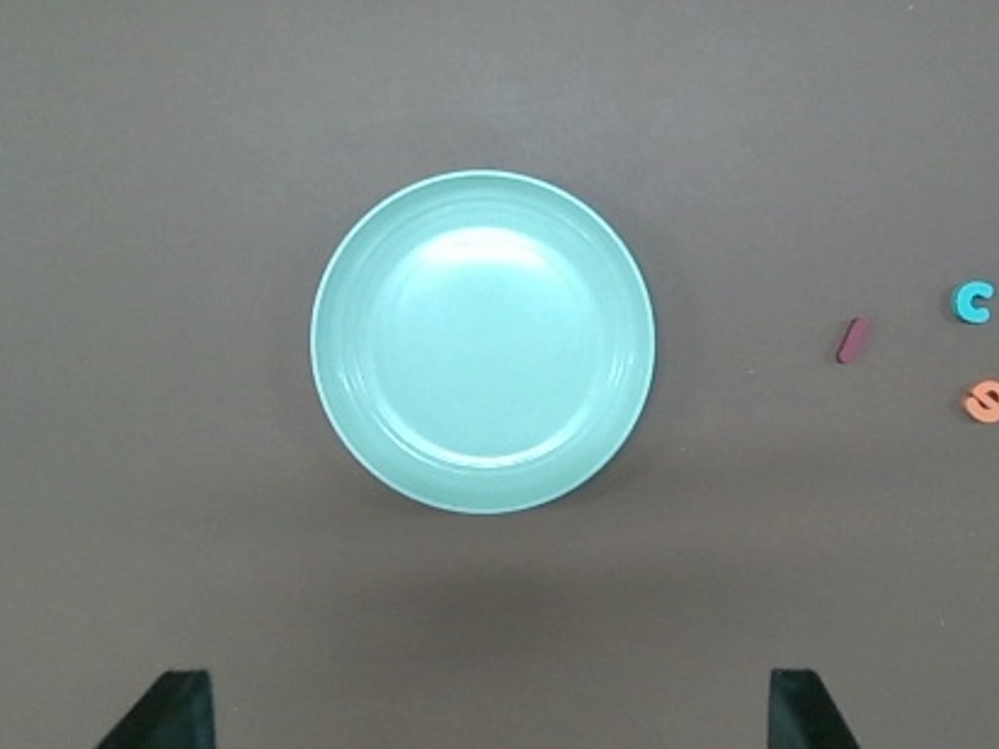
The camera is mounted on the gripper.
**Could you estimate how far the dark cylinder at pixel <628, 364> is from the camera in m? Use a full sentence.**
The camera can't see the dark cylinder from here.

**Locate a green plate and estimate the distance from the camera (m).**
<481, 345>, 0.557 m

